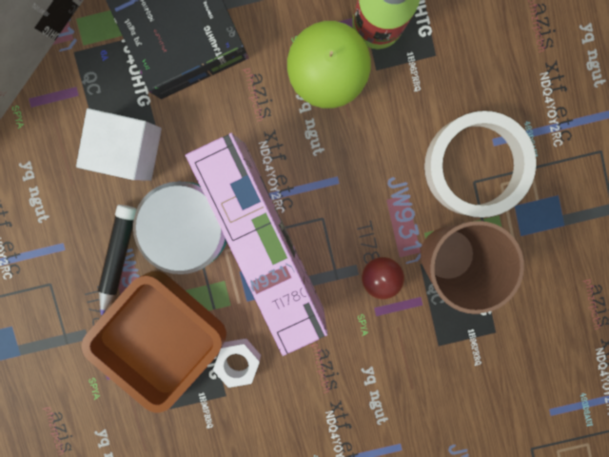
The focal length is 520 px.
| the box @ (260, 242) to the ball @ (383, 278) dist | 125 millimeters. |
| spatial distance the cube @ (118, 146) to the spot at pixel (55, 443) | 311 millimeters. |
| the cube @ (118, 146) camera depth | 446 millimeters. |
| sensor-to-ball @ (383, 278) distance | 466 millimeters. |
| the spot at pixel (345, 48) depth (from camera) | 425 millimeters. |
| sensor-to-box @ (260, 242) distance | 410 millimeters. |
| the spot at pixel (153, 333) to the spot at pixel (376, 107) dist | 310 millimeters. |
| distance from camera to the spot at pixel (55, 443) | 520 millimeters. |
